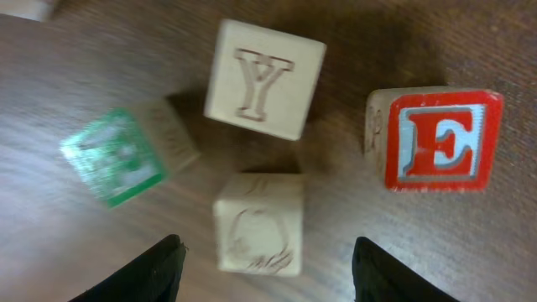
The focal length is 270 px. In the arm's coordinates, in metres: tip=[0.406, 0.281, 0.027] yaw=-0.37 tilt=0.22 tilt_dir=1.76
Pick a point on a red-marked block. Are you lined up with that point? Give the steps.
Red-marked block: at (433, 124)
Where the gripper would land: (266, 246)
Error right in the picture ≈ 0.049 m
Error up in the picture ≈ 0.045 m
Picture right, in the arm's axes = (cos(yaw), sin(yaw)) = (cos(-0.37), sin(-0.37)) = (0.932, -0.362)
Picture up, in the arm's axes = (-sin(yaw), cos(yaw)) = (0.362, 0.932)
Move = error right × picture right + error up × picture up = 0.049 × (0.932, -0.362) + 0.045 × (0.362, 0.932) = (0.062, 0.024) m
Goal = tip + move = (0.406, 0.281) + (0.062, 0.024) = (0.468, 0.305) m
Length of the move = √(0.062² + 0.024²) = 0.066 m
Lined up (within 0.02 m)? 0.066 ≥ 0.02, so no
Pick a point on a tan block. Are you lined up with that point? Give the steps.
Tan block: at (260, 202)
Where the gripper would land: (266, 246)
Error right in the picture ≈ -0.002 m
Error up in the picture ≈ 0.016 m
Picture right, in the arm's axes = (cos(yaw), sin(yaw)) = (cos(-0.37), sin(-0.37)) = (0.932, -0.362)
Picture up, in the arm's axes = (-sin(yaw), cos(yaw)) = (0.362, 0.932)
Move = error right × picture right + error up × picture up = -0.002 × (0.932, -0.362) + 0.016 × (0.362, 0.932) = (0.004, 0.016) m
Goal = tip + move = (0.406, 0.281) + (0.004, 0.016) = (0.410, 0.297) m
Length of the move = √(0.004² + 0.016²) = 0.016 m
Lined up (within 0.02 m)? 0.016 < 0.02, so yes
